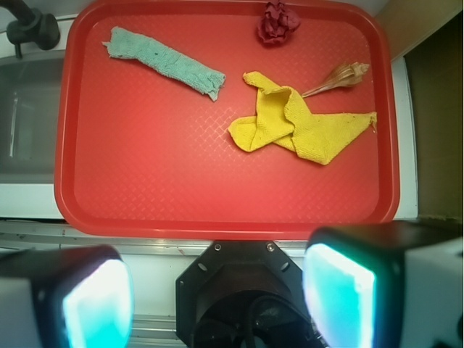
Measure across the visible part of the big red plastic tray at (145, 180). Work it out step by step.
Physical size ≈ 41.0 cm
Opposite edges: (59, 120), (395, 120)
Size in pixels = 395 - 59 = 336 px
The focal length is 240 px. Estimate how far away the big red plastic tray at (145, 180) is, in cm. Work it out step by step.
Depth = focal length * physical size / size in pixels = 240 * 41.0 / 336 = 29.3 cm
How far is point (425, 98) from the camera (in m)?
0.286
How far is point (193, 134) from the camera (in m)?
0.293
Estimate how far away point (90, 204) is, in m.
0.287
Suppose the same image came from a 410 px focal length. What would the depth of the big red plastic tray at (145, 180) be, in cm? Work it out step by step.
Depth = focal length * physical size / size in pixels = 410 * 41.0 / 336 = 50.0 cm
